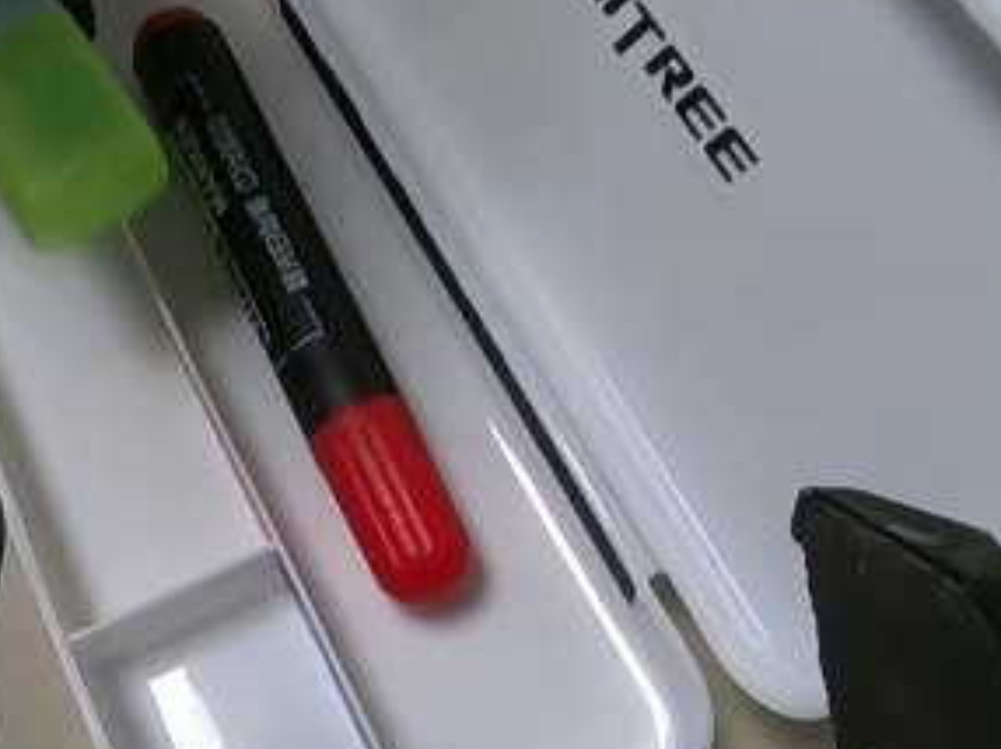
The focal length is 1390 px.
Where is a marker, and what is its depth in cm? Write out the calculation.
Pixel: (358, 425)
Edges: (258, 328), (347, 287)
Size in pixels = √((347 − 258)² + (328 − 287)²) = 98 px
Physical size ≈ 1.6 cm
Depth = focal length × physical size ÷ size in pixels = 1390 × 1.6 ÷ 98 = 22.7 cm
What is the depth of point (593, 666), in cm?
21.2
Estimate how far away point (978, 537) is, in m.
0.102
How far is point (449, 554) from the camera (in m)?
0.215
